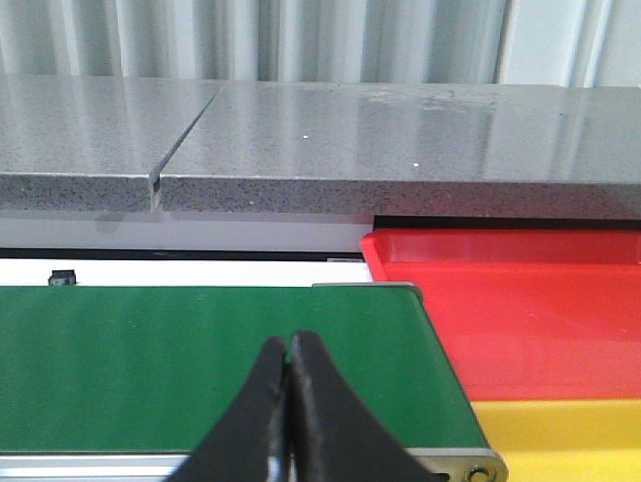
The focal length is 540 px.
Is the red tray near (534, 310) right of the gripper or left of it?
right
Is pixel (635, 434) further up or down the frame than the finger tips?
Down
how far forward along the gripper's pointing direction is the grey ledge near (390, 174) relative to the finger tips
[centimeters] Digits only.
40.8
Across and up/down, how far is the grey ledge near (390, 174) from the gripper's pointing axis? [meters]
0.100 to the right, 0.062 down
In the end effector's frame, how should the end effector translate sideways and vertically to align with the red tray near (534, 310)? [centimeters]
21.8 to the right, 16.3 down
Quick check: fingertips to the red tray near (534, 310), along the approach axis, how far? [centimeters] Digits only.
32.2
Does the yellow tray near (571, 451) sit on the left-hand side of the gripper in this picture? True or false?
False
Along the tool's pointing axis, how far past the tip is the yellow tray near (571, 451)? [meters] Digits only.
0.157
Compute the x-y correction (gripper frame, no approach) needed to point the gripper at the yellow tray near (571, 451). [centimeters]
16.8 to the right, 16.7 down
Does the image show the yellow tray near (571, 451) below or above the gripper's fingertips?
Below
